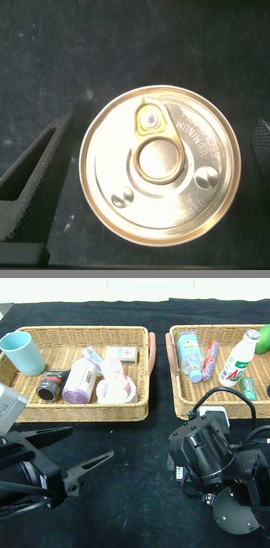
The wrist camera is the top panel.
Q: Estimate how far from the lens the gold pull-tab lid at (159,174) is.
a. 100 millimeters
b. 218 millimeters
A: a. 100 millimeters
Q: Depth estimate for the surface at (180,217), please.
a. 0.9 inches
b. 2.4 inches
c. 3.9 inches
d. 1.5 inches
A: c. 3.9 inches
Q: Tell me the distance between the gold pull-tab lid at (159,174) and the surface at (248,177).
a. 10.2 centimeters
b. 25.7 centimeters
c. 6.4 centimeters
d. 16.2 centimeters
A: c. 6.4 centimeters
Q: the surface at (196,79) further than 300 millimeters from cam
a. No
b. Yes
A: a. No
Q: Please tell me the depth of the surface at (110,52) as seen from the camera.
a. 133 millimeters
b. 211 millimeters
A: a. 133 millimeters
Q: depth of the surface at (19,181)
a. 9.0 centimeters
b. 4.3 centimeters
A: a. 9.0 centimeters
